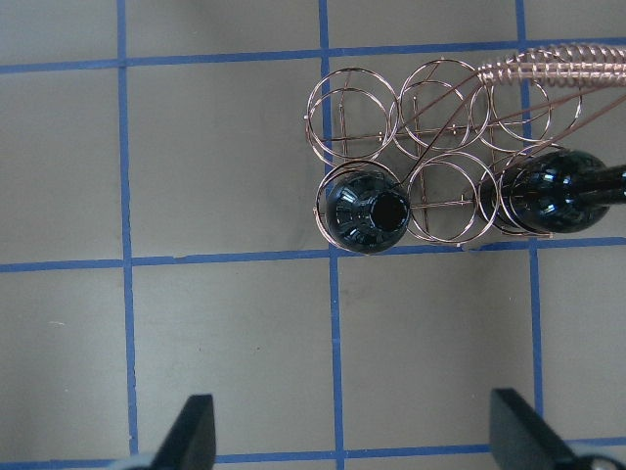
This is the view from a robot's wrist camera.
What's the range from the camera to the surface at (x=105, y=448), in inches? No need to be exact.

21 inches or so.

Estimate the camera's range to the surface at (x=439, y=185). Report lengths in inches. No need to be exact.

Maybe 21 inches.

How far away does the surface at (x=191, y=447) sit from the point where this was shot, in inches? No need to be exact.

The depth is 5 inches.

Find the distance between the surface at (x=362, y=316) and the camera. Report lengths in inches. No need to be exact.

That's 21 inches.

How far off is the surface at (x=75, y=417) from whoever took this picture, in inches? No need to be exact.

21 inches from the camera.

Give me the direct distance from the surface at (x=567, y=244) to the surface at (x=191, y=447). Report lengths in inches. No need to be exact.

About 21 inches apart.

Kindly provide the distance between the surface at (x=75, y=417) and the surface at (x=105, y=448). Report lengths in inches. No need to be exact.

Around 2 inches, point to point.

